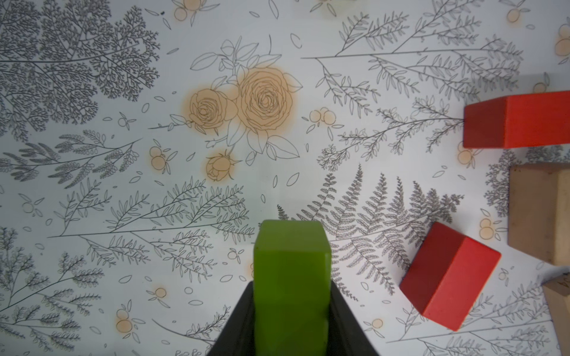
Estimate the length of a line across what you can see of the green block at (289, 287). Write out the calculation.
Physical size ≈ 2.9 cm
Edges: (253, 287), (330, 288)
Size in the image = √((330 - 253)² + (288 - 287)²) = 77 px
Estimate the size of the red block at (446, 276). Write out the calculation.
Physical size ≈ 5.7 cm
Edges: (425, 317), (468, 237)
Size in the image = √((468 - 425)² + (317 - 237)²) = 91 px
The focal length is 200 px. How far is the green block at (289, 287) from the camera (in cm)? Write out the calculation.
Depth = focal length · physical size / size in the image = 200 · 2.9 / 77 = 7.5 cm
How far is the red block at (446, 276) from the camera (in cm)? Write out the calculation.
Depth = focal length · physical size / size in the image = 200 · 5.7 / 91 = 12.5 cm
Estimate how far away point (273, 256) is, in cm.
7.5
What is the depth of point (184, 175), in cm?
15.1
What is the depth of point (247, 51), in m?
0.140
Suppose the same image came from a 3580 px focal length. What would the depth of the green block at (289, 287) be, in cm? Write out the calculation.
Depth = focal length · physical size / size in the image = 3580 · 2.9 / 77 = 134.8 cm
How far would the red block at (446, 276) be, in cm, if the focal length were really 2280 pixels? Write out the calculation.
Depth = focal length · physical size / size in the image = 2280 · 5.7 / 91 = 142.8 cm
